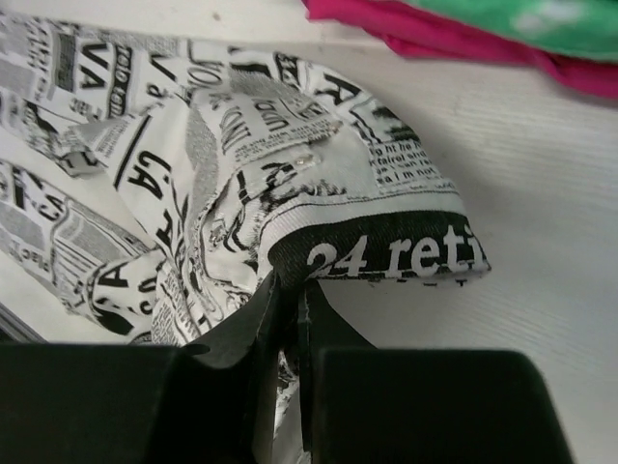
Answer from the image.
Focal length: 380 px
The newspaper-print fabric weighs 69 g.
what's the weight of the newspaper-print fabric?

The newspaper-print fabric weighs 69 g.

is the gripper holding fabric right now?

Yes, it has a bunched piece of fabric pinched between its fingers.

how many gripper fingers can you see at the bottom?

Two fingers

What's the depth to the spot located at [386, 253], in cm? Answer in a sentence.

The distance between the lens and the spot located at [386, 253] is 14.0 cm.

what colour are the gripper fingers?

The gripper fingers are black.

please estimate depth for the surface at [494, 117]
Report lengths in cm. Answer in a sentence.

The camera sees the surface at [494, 117] at a depth of 23.6 cm.

